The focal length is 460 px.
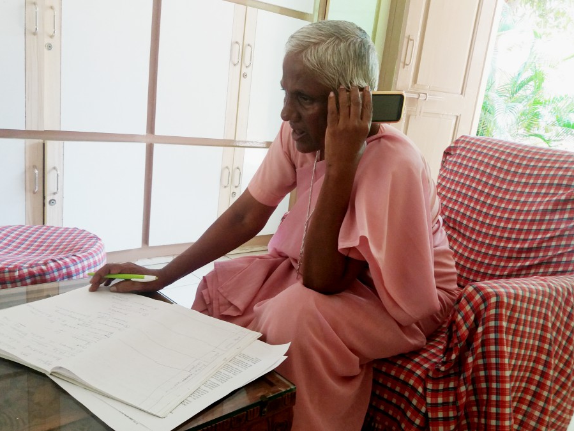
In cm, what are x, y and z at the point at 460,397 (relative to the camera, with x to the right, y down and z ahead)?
(33, 35, 88)

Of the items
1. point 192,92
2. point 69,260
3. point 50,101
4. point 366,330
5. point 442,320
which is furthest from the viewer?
point 192,92

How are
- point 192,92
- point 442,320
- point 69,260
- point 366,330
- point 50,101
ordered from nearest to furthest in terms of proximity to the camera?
point 366,330
point 442,320
point 69,260
point 50,101
point 192,92

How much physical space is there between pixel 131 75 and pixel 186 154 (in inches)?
18.9

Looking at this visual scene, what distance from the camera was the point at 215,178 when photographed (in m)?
2.65

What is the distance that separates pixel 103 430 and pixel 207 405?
0.12m

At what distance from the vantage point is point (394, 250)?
869 millimetres

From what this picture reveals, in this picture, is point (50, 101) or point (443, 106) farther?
point (443, 106)

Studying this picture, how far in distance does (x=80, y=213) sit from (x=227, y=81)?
102cm

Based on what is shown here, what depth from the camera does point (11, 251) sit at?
4.65 feet

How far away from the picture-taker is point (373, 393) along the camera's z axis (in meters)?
0.97

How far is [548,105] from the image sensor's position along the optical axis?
480 centimetres

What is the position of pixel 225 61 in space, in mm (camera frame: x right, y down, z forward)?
(-329, -817, 2474)

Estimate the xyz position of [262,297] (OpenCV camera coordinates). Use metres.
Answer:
(-0.06, 0.19, 1.07)

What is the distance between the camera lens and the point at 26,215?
6.92 feet

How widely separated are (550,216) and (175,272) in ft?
3.08

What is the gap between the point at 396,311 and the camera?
89 centimetres

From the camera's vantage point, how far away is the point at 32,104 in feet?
6.54

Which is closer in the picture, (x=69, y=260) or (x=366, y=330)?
(x=366, y=330)

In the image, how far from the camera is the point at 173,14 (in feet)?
7.38

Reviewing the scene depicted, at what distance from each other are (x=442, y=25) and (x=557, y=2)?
3.09 m

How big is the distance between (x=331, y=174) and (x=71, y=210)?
5.68ft

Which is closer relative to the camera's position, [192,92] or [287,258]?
[287,258]
